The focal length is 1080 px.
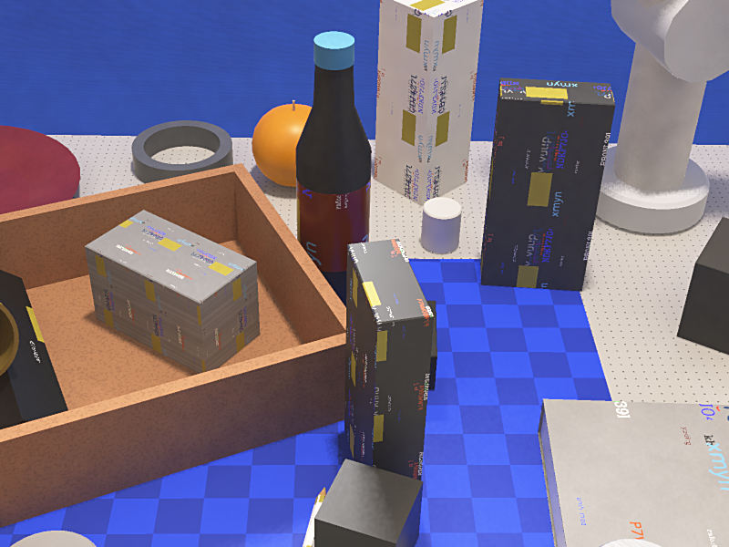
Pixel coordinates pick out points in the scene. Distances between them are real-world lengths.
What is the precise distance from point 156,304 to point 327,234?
0.15 metres

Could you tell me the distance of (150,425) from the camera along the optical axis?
0.72m

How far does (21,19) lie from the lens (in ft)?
3.82

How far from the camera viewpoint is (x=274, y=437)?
2.573 ft

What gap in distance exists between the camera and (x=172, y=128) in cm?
110.8

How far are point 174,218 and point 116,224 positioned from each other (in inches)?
2.02

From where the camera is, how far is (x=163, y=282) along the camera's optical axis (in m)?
0.81

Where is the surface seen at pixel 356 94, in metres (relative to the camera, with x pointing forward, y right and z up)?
(1.221, -0.009, 0.202)

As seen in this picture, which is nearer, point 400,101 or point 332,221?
point 332,221

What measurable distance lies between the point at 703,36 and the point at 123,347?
541 millimetres

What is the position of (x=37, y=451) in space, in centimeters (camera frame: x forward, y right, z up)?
(69.6, -21.0, -11.5)

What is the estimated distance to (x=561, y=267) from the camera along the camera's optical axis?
0.93 meters

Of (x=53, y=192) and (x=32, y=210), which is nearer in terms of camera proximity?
(x=32, y=210)

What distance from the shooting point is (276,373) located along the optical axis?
74.9 centimetres

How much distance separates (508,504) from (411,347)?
6.45 inches

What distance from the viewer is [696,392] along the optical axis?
2.756 ft

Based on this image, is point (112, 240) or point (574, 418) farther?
point (112, 240)
